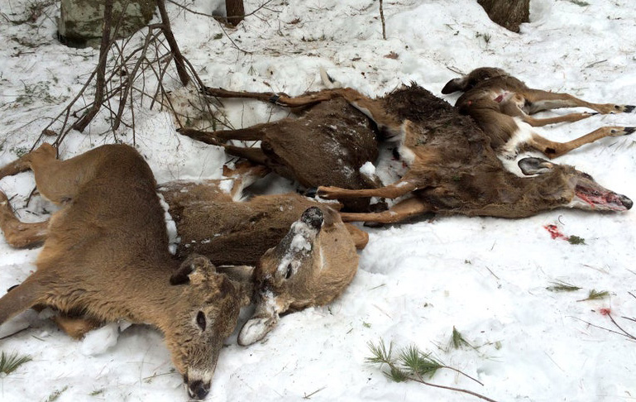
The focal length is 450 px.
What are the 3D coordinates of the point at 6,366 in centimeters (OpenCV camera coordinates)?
(-199, 106, 288)

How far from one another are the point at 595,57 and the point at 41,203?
728 centimetres

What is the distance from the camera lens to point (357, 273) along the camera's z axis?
408 centimetres

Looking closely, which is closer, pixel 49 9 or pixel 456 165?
pixel 456 165

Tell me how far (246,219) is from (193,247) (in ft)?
1.75

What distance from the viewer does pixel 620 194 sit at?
448 cm

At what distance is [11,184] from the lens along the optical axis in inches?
174

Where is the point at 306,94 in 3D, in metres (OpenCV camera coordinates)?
(-0.14, -1.32, 5.61)

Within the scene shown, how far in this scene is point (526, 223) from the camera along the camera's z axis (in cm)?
455

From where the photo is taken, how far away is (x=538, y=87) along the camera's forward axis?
624 cm

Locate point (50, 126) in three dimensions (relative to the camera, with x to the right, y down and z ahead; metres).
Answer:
(-2.90, -0.80, 4.89)

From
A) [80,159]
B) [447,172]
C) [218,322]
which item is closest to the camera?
[218,322]

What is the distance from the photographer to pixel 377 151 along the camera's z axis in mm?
5352

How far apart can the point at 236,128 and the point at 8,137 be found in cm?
240

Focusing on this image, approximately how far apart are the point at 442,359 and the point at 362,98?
11.1 ft

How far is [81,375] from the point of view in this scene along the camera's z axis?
3000mm

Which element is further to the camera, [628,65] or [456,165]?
[628,65]

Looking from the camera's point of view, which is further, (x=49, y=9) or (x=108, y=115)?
(x=49, y=9)

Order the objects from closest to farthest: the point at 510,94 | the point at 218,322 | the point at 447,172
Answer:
the point at 218,322 → the point at 447,172 → the point at 510,94

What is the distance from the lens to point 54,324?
338 cm

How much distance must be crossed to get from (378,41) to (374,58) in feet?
1.36

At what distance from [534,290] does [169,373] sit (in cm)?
278

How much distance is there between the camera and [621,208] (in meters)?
4.36
